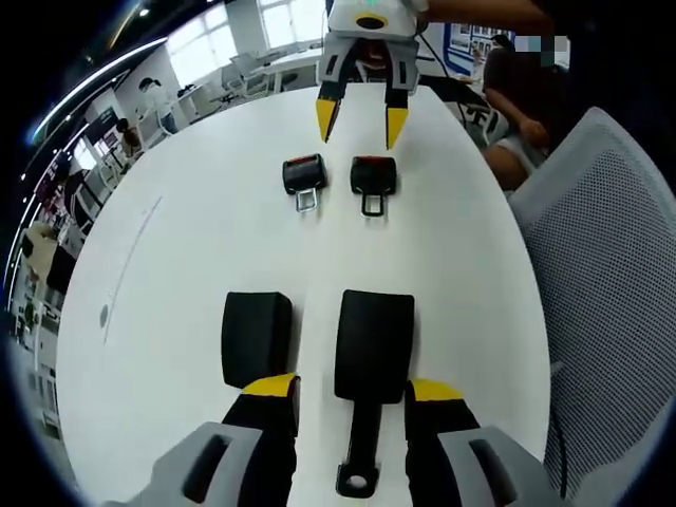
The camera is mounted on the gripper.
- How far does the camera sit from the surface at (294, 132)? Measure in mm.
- 328 millimetres
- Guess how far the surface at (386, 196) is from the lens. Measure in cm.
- 23.1 centimetres
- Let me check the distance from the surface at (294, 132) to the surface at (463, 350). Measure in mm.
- 396 millimetres
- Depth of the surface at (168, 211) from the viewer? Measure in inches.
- 10.8 inches
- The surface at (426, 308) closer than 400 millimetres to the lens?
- yes
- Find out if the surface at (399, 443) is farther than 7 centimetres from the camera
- yes
